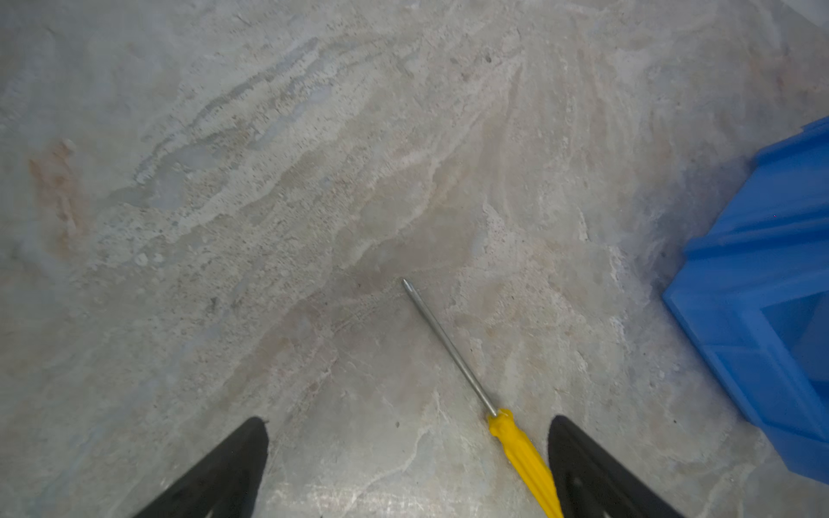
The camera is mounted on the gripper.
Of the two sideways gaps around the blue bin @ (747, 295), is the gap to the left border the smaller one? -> No.
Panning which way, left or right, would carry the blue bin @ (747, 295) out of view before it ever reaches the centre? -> Left.
